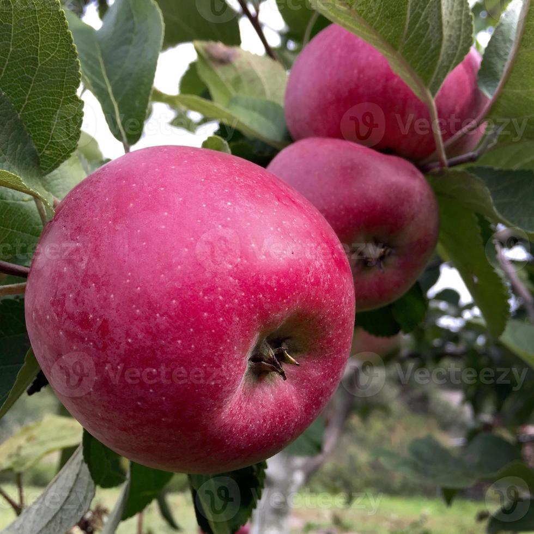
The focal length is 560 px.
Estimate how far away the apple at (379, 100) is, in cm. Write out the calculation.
Edges: (289, 75), (483, 109)
Physical size: about 7.3 cm
Apparent size = sqrt((483 - 289)^2 + (109 - 75)^2) = 197 px
Depth = focal length * physical size / apparent size = 560 * 7.3 / 197 = 20.8 cm
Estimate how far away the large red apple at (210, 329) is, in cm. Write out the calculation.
Edges: (24, 308), (355, 308)
Physical size: about 7.5 cm
Apparent size = 355 - 24 = 331 px
Depth = focal length * physical size / apparent size = 560 * 7.5 / 331 = 12.7 cm
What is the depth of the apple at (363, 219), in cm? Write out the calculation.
Edges: (301, 139), (401, 296)
Physical size: about 6.4 cm
Apparent size = sqrt((401 - 301)^2 + (296 - 139)^2) = 186 px
Depth = focal length * physical size / apparent size = 560 * 6.4 / 186 = 19.3 cm
